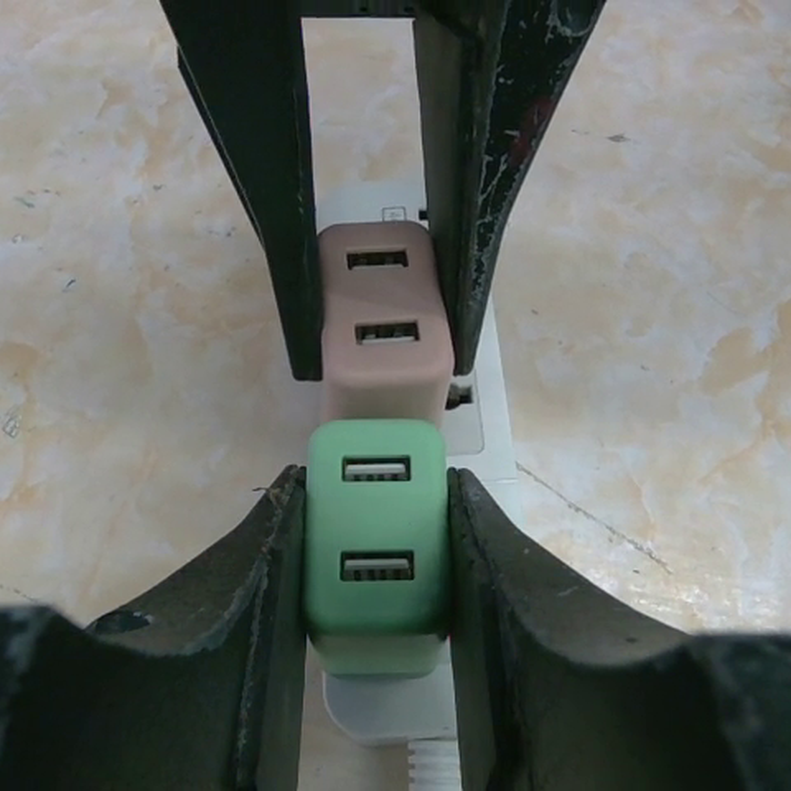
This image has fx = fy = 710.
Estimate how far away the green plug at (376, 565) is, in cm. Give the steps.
Real span ≈ 4.7 cm
Edges: (376, 419), (376, 674)
Apparent span = 674 − 419 = 255 px
Distance = focal length × real span ÷ apparent span = 710 × 4.7 ÷ 255 = 13.1 cm
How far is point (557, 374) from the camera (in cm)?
22.8
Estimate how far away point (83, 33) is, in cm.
33.9
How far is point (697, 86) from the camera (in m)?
0.294
